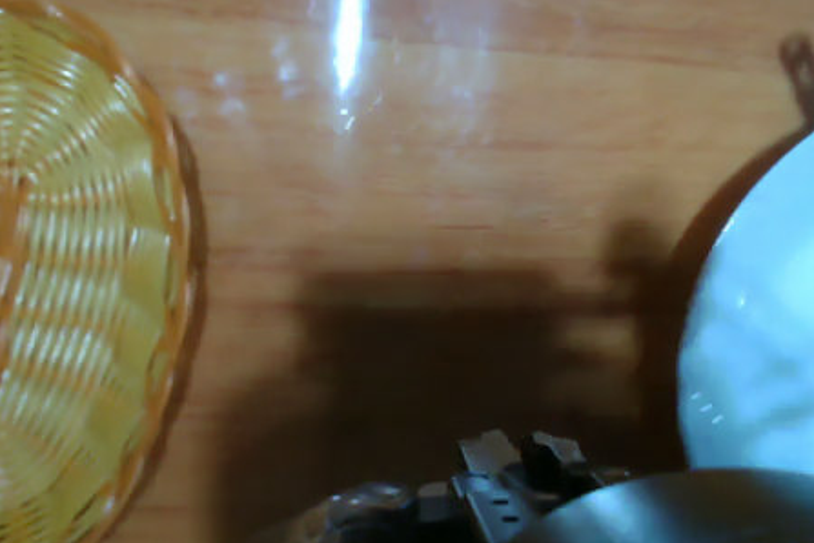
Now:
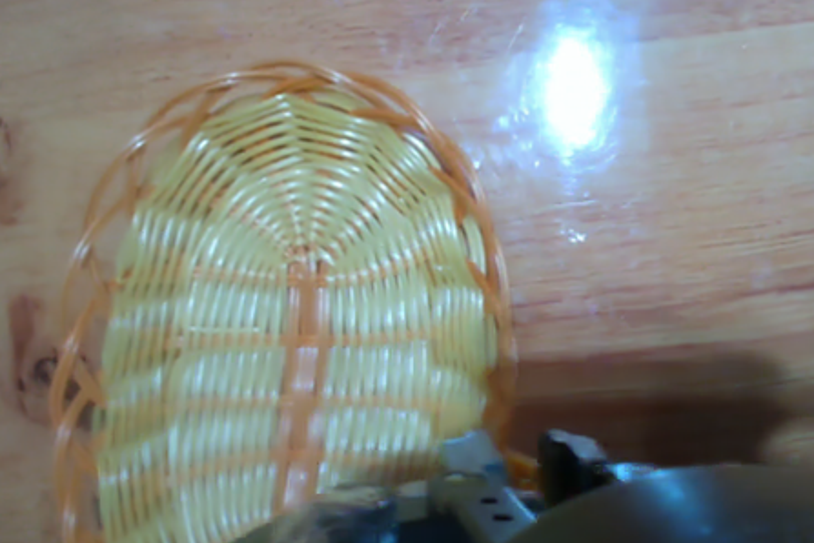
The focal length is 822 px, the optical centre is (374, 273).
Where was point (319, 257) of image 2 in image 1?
[23, 175]
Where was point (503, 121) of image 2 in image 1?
[221, 78]
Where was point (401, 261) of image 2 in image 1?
[103, 193]
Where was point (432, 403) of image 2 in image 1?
[116, 329]
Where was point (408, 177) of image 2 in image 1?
[115, 117]
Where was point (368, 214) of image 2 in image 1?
[76, 142]
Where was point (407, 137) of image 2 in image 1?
[117, 80]
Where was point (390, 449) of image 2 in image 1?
[72, 365]
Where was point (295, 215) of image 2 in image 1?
[4, 130]
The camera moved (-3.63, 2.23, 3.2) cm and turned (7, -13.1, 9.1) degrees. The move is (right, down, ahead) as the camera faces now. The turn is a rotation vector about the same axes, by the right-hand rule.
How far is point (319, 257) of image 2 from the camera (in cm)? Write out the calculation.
Match in image 1: (23, 175)
Lens distortion: small
Without the rotation = (23, 175) rotated by (-7, 13.1, -9.1) degrees = (227, 317)
Parallax in x = 227 - 319 = -92 px
Pixels from centre = 227 - 374 = -147 px
Depth = (focal length * move right - pixels from centre * move ahead) / parallax = (822 * (-3.63) - (-147) * 3.2) / (-92) = (-2983.86 - (-470.4)) / (-92) = -2513.46 / (-92) = 27.3 cm
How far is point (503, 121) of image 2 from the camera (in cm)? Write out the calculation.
Match in image 1: (221, 78)
Lens distortion: small
Without the rotation = (221, 78) rotated by (-7, 13.1, -9.1) degrees = (391, 195)
Parallax in x = 391 - 503 = -112 px
Pixels from centre = 391 - 374 = 17 px
Depth = (focal length * move right - pixels from centre * move ahead) / parallax = (822 * (-3.63) - 17 * 3.2) / (-112) = (-2983.86 - 54.4) / (-112) = -3038.26 / (-112) = 27.1 cm
